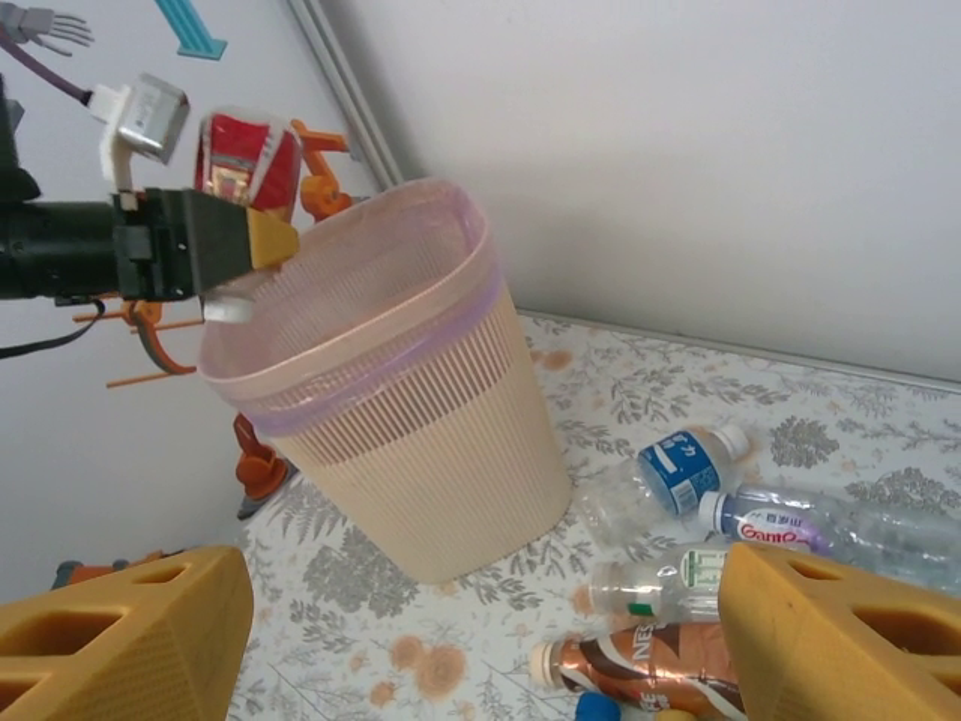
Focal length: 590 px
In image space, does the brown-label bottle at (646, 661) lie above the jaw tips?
No.
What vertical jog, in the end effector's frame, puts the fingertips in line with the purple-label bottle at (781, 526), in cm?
23.5 cm down.
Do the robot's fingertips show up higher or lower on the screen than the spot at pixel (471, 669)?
Higher.
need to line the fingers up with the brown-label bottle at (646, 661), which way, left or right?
Right.
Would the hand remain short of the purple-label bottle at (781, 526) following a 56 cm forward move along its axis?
No.
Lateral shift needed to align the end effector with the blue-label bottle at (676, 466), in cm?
16.6 cm to the right.
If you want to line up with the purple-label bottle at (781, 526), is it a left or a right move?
Right.
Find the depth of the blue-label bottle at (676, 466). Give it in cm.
50.7 cm.
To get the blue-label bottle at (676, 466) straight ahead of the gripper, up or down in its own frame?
Down.
